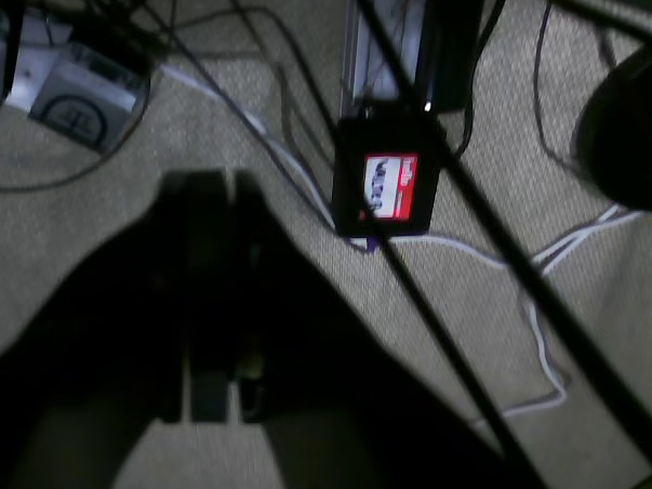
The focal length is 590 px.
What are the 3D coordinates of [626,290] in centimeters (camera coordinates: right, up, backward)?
(38.6, -5.8, -87.7)

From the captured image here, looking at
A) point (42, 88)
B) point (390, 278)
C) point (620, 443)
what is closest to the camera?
point (42, 88)

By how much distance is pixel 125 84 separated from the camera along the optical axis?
0.532 meters

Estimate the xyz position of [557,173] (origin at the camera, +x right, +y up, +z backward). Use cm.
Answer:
(26.0, 8.4, -74.6)

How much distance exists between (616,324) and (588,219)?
0.200 meters

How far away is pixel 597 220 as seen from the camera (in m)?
0.796

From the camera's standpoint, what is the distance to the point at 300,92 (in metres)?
0.593

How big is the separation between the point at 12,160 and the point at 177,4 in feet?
0.800

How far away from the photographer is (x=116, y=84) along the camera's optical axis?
528mm

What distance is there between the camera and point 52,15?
500mm

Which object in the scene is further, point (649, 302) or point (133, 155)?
point (649, 302)

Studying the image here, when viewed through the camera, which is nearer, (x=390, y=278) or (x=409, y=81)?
(x=409, y=81)

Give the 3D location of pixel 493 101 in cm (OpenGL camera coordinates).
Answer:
(17.5, 15.6, -67.7)

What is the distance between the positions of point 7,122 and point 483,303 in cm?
64.5

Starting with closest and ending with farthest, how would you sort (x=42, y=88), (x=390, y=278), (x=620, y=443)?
1. (x=42, y=88)
2. (x=390, y=278)
3. (x=620, y=443)

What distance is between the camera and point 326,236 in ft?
2.365

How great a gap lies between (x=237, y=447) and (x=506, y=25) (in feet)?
2.294

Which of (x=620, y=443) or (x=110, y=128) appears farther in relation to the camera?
(x=620, y=443)

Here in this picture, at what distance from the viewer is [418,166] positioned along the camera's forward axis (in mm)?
593

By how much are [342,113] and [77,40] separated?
264mm

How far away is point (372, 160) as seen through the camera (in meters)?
0.583

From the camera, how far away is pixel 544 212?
77.9cm

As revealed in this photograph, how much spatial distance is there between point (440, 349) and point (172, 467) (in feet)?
1.535
